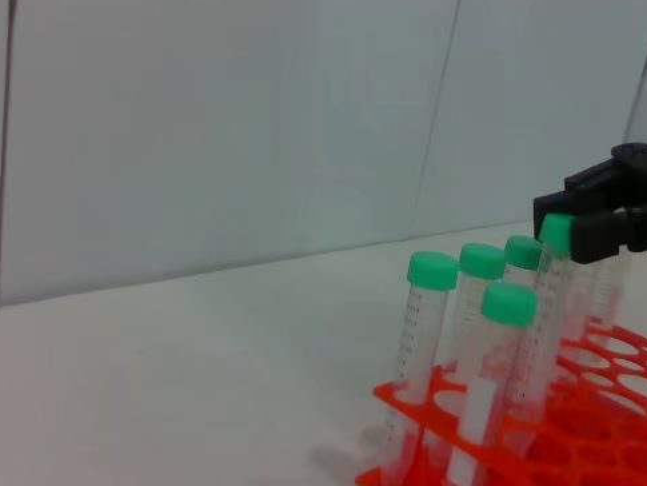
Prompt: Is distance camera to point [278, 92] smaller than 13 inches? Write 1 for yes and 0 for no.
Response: 0

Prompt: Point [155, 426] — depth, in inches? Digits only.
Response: 15.9

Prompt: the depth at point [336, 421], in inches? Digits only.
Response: 17.3

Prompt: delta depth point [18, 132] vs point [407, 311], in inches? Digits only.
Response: 5.0

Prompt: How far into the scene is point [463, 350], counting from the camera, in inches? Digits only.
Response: 14.9

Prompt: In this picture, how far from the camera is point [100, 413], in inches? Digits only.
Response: 16.0

